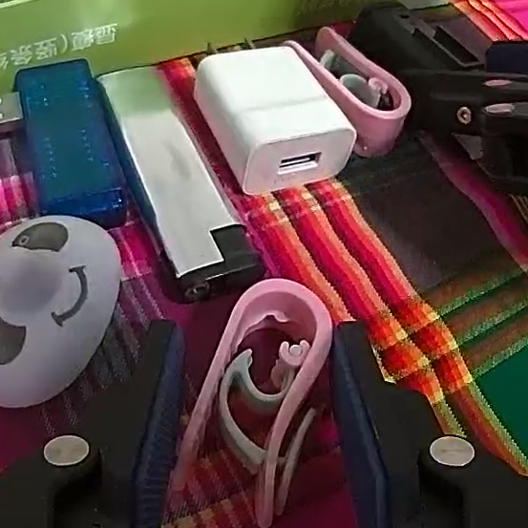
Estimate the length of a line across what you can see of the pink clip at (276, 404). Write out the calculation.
Actual size ~ 2.4 cm
Edge pixels: (205, 375), (319, 421)
Apparent size = sqrt((319 - 205)**2 + (421 - 375)**2) = 123 px
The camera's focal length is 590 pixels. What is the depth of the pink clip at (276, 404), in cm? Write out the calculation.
Distance = focal length * actual size / apparent size = 590 * 2.4 / 123 = 11.5 cm
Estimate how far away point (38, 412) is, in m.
0.111
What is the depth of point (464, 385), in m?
0.129
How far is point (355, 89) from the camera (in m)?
0.179
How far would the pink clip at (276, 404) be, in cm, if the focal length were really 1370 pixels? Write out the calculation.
Distance = focal length * actual size / apparent size = 1370 * 2.4 / 123 = 26.7 cm
